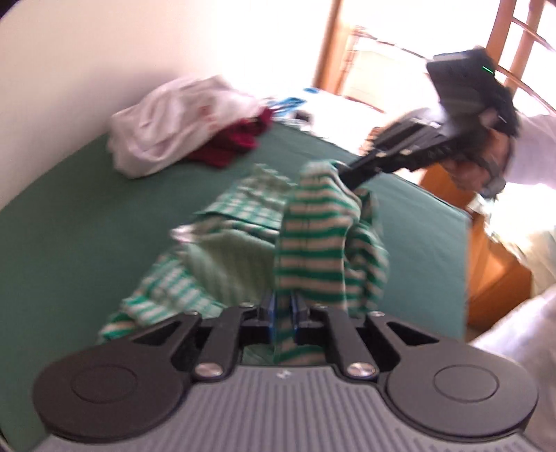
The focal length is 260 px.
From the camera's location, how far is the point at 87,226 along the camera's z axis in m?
0.295

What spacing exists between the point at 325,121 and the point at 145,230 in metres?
0.794

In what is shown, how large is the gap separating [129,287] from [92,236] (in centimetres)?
11.0

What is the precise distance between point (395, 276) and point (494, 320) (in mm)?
1314

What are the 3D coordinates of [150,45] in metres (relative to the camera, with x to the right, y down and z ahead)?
(-0.319, -0.438, 0.424)

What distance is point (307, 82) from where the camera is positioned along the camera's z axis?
4.107 feet

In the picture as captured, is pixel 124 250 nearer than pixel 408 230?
Yes

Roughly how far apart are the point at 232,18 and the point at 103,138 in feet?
1.697

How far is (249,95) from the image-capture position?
483mm

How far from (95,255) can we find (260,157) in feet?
1.057

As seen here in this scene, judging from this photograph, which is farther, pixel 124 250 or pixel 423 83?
pixel 423 83

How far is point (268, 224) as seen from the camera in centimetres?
28.5

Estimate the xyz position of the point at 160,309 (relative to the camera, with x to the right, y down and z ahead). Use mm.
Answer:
(-110, 68, 200)

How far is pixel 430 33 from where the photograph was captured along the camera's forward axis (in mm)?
1522

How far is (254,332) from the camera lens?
9.4 cm

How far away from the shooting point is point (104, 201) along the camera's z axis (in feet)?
1.085

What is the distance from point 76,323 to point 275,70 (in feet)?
3.587

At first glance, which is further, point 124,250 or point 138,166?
point 138,166

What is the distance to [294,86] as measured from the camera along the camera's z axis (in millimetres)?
1146

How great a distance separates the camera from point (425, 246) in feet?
1.253

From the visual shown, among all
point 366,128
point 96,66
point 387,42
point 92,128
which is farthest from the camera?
point 387,42

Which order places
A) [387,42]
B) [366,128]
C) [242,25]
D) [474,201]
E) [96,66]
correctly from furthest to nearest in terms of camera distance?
[387,42] → [474,201] → [366,128] → [242,25] → [96,66]

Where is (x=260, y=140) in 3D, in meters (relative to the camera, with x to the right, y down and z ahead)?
(-0.051, -0.181, 0.492)
